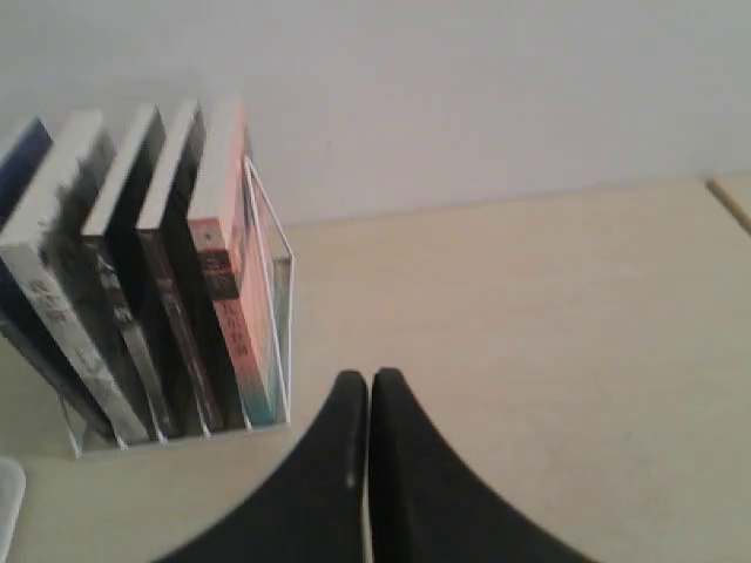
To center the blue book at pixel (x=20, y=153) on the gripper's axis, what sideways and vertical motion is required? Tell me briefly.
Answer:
23.0 centimeters left and 0.2 centimeters up, roughly.
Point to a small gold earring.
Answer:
I don't see any small gold earring in this image.
